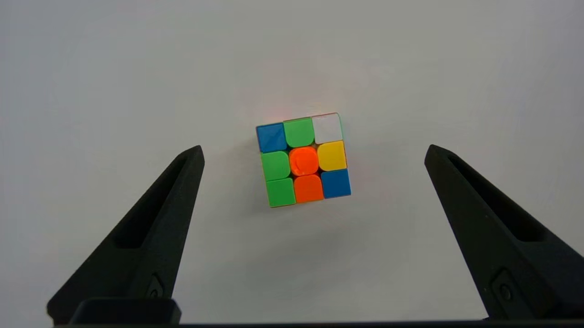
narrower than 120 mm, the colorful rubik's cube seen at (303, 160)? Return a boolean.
true
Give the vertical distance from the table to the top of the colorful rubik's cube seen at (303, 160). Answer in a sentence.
The top of the colorful rubik's cube seen at (303, 160) is 58 mm above the table.
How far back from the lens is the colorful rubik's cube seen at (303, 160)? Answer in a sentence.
Looking through the camera, the colorful rubik's cube seen at (303, 160) is about 196 mm away.
